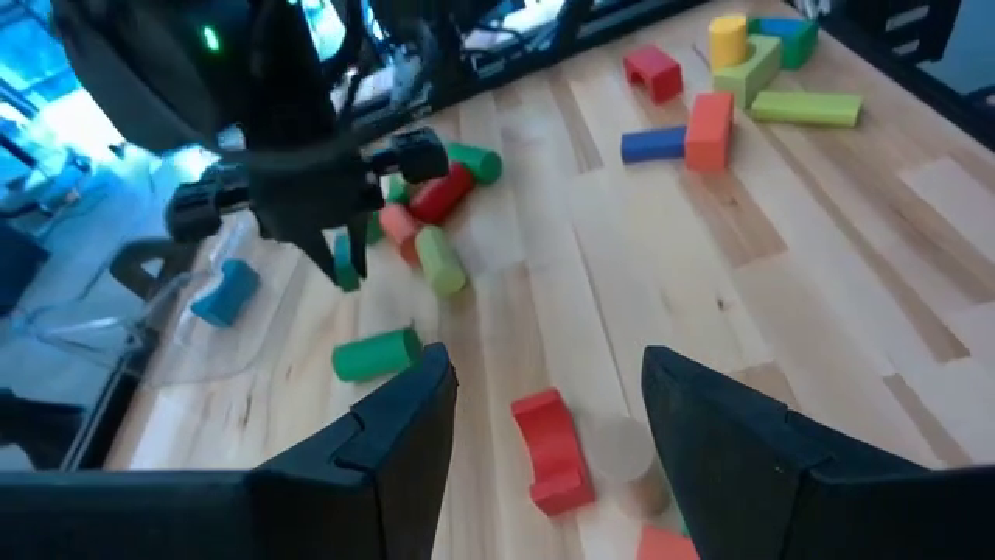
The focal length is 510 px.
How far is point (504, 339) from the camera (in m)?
0.369
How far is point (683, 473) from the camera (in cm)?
8.8
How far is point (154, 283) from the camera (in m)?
0.583
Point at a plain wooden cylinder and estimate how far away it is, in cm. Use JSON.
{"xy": [624, 459], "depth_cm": 22.8}
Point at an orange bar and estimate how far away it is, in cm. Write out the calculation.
Position in the image: (709, 126)
Edges: (704, 172), (713, 93)
Apparent span = √((713 - 704)² + (172 - 93)²) = 80 px
True span ≈ 6.7 cm
Distance from the camera = focal length · true span / apparent span = 510 · 6.7 / 80 = 42.7 cm
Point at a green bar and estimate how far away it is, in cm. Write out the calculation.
Position in the image: (381, 355)
Edges: (333, 368), (421, 343)
Apparent span = √((421 - 333)² + (368 - 343)²) = 91 px
True span ≈ 6.8 cm
Distance from the camera = focal length · true span / apparent span = 510 · 6.8 / 91 = 38.1 cm
